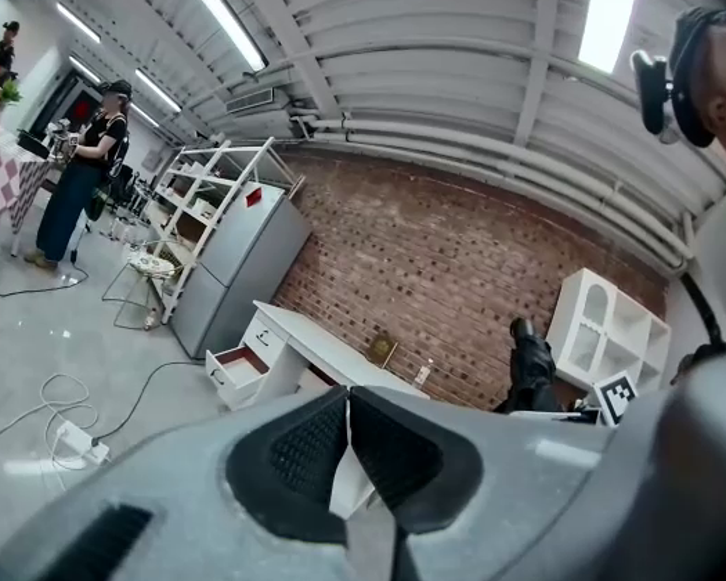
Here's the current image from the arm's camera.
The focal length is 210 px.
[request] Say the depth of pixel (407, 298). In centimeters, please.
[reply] approx. 155.6 centimeters
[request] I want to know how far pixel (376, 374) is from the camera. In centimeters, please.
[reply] approx. 124.2 centimeters
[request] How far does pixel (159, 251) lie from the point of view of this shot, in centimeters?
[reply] approx. 177.3 centimeters
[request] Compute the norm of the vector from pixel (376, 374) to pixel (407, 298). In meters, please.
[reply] approx. 0.610 meters
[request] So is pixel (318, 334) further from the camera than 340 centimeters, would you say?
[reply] no
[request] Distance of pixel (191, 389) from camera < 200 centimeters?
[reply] yes
